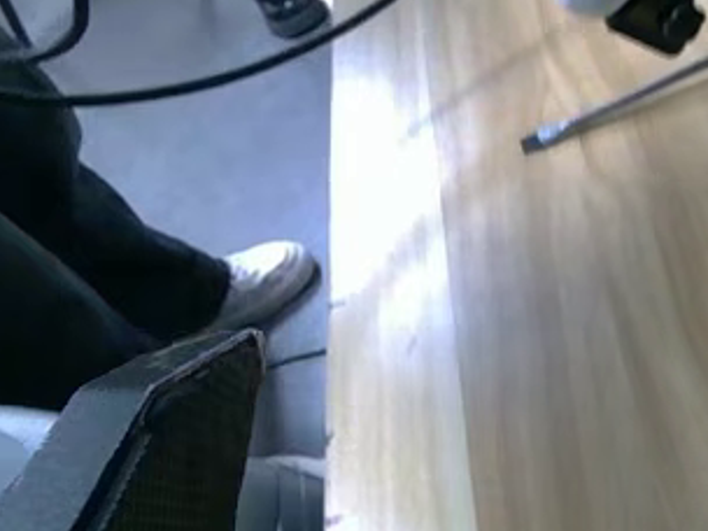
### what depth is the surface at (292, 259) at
143.2 cm

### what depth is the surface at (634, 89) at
35.4 cm

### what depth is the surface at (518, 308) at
31.4 cm

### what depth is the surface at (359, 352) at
34.0 cm

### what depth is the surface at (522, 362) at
29.7 cm

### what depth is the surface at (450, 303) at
33.2 cm

